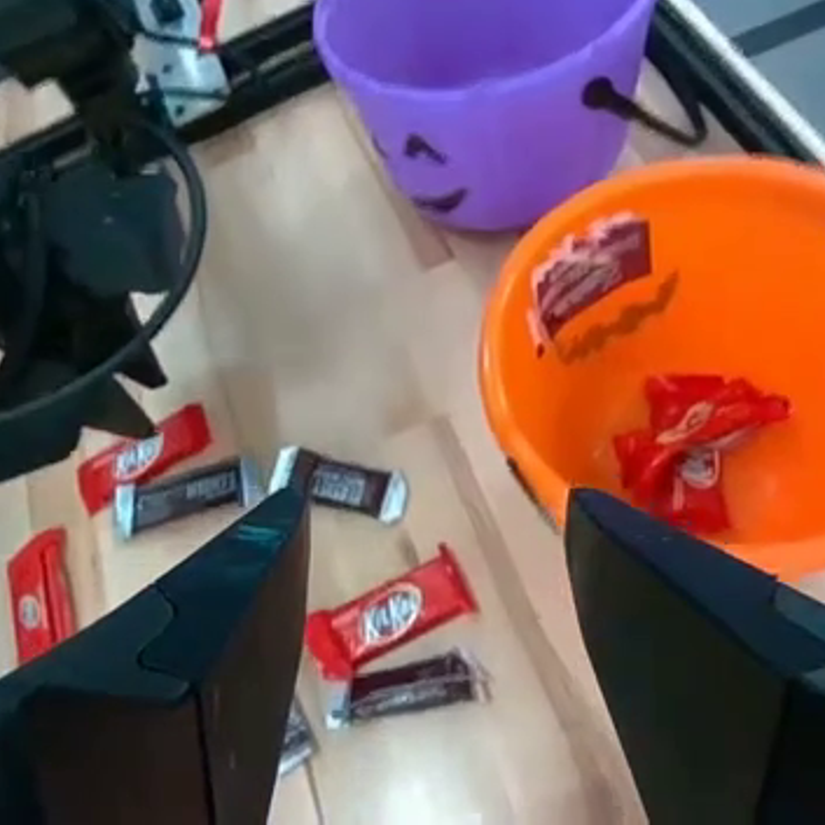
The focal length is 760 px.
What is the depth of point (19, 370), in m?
0.32
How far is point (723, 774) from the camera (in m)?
0.07
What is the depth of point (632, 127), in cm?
48.9
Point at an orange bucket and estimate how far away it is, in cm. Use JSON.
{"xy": [795, 288], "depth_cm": 31.9}
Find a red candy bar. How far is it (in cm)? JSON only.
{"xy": [354, 629], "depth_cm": 38.1}
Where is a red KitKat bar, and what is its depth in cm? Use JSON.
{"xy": [43, 613], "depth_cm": 42.7}
